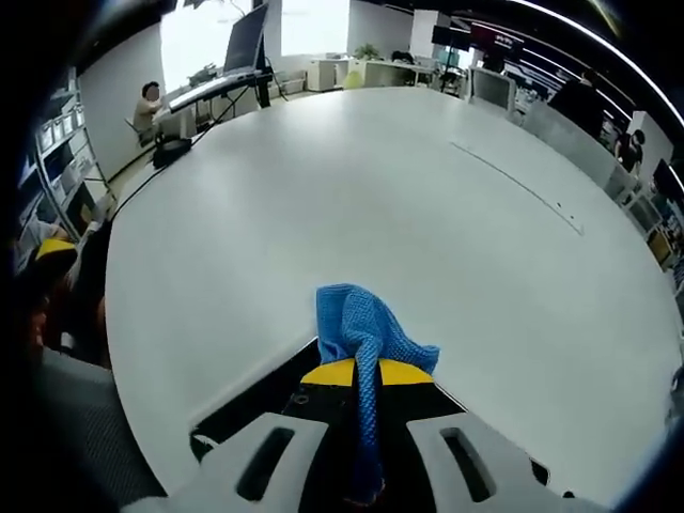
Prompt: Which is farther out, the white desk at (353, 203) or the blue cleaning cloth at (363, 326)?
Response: the white desk

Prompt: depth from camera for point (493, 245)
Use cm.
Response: 19.8 cm

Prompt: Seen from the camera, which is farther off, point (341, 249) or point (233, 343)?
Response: point (341, 249)

